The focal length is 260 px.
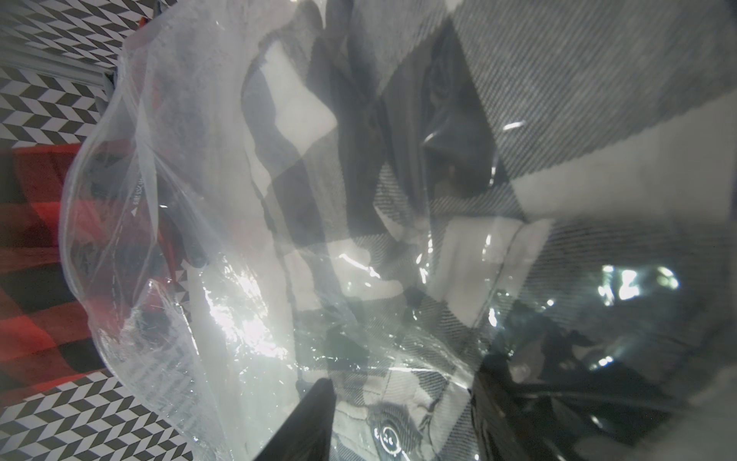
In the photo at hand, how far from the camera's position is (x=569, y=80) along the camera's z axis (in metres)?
0.062

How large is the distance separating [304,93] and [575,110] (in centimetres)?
10.1

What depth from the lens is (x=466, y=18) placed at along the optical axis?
2.78 inches

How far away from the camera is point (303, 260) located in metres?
0.143

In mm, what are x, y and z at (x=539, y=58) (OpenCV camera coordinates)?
(41, -41, 64)

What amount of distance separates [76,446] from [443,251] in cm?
85.5

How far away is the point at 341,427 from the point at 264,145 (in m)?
0.150

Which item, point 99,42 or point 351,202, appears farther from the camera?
point 99,42

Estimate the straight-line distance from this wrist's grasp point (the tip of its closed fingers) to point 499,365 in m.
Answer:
0.042

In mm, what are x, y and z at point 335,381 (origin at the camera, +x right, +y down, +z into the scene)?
(-23, 79, 151)

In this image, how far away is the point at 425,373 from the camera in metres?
0.115

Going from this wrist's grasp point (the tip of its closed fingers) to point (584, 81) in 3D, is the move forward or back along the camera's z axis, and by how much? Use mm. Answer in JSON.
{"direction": "back", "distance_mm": 34}

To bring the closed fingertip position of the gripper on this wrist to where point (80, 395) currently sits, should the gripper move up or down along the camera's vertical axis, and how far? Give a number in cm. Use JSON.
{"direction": "down", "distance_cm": 24.9}

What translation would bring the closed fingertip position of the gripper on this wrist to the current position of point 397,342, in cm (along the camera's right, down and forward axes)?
(0.6, -0.4, 2.7)

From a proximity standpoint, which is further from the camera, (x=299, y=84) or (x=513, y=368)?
(x=299, y=84)

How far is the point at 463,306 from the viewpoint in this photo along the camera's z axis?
98mm

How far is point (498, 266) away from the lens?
0.088 meters

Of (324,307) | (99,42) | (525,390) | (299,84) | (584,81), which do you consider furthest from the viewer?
(99,42)

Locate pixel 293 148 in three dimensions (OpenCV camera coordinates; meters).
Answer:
(-0.040, -0.040, 0.127)

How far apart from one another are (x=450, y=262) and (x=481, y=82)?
5.6cm

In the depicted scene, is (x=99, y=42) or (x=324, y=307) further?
(x=99, y=42)

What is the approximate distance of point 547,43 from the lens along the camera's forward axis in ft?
0.206

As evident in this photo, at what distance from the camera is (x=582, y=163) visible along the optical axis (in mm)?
65

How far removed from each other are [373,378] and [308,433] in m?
0.071

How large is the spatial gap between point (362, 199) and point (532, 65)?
6.9 cm

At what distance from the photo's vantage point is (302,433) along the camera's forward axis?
0.215 ft

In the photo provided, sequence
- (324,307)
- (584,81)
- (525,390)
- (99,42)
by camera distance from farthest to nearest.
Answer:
(99,42) → (324,307) → (525,390) → (584,81)
